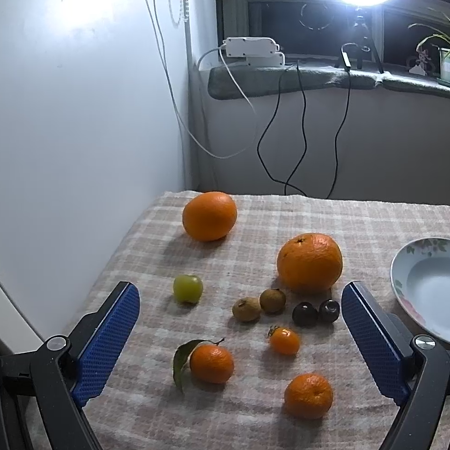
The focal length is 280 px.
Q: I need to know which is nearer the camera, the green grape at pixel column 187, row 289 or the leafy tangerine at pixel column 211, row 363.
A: the leafy tangerine
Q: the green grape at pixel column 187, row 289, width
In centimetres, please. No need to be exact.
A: 3 centimetres
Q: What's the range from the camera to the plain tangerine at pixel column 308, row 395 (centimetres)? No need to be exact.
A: 18 centimetres
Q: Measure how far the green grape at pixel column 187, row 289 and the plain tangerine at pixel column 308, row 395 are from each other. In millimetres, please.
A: 171 millimetres
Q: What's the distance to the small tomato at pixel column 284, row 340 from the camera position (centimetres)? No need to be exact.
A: 24 centimetres
